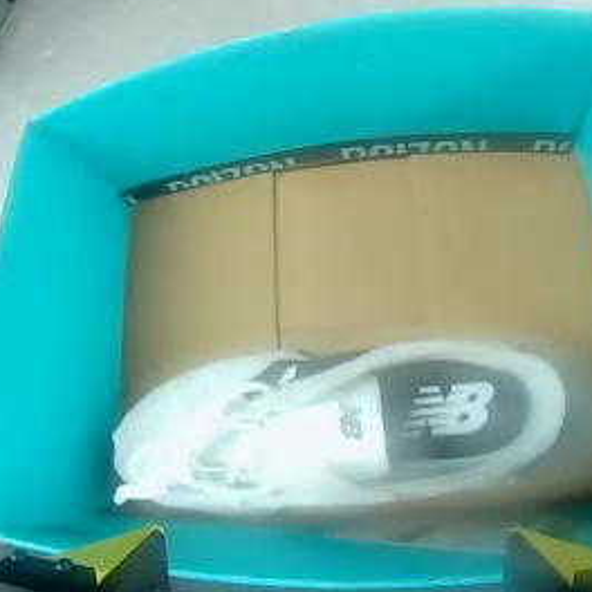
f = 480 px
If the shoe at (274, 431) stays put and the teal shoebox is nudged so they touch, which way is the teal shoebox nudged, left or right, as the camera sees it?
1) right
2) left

2

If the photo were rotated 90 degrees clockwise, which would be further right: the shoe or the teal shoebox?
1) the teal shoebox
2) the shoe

1

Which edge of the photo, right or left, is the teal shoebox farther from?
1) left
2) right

1

